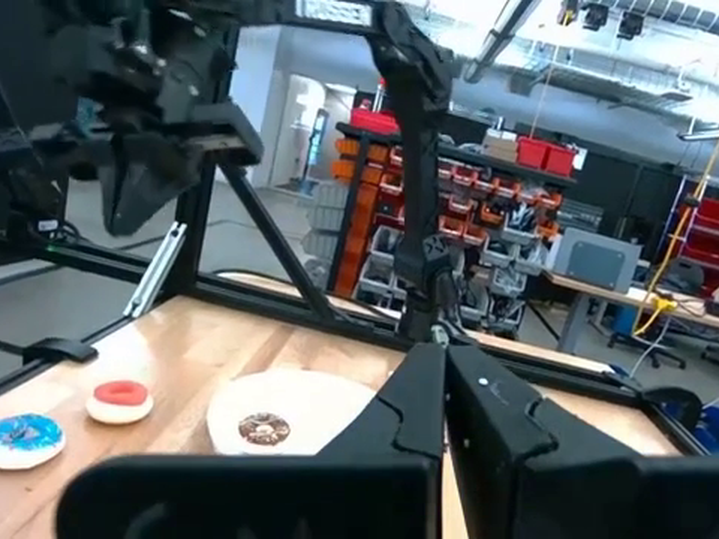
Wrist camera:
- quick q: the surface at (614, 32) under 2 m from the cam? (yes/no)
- No.
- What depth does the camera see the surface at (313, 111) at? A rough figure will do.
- 4.4 m.
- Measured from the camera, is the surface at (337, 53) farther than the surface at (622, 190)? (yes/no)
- Yes.
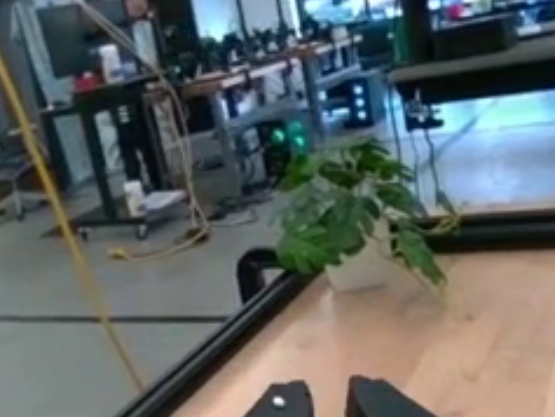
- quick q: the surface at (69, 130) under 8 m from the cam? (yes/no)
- Yes.
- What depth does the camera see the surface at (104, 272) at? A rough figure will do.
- 4.0 m.
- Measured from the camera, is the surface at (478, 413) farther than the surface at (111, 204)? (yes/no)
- No.
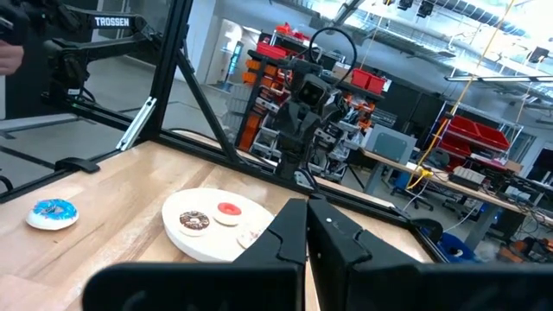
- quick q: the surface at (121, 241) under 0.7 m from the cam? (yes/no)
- Yes.
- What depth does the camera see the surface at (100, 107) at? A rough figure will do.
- 0.7 m.
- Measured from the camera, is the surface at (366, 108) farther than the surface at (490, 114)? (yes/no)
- No.
